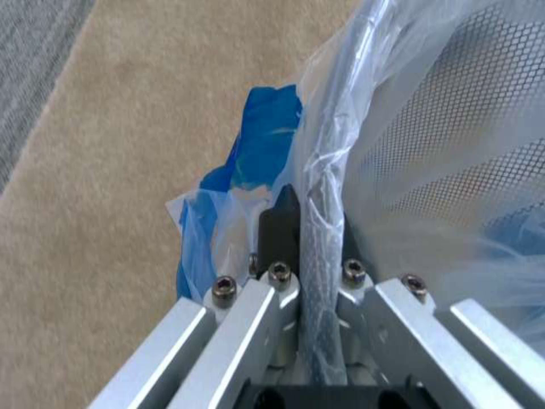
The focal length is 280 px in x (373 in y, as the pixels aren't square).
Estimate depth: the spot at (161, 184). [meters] Estimated at 0.420 m.
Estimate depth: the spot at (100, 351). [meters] Estimated at 0.337 m.
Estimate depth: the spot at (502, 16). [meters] Estimated at 0.153 m.
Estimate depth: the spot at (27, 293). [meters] Estimated at 0.330 m.
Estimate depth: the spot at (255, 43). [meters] Estimated at 0.555 m.
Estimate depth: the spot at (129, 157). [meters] Estimated at 0.416 m.
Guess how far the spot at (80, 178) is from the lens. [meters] Approximately 0.385 m.
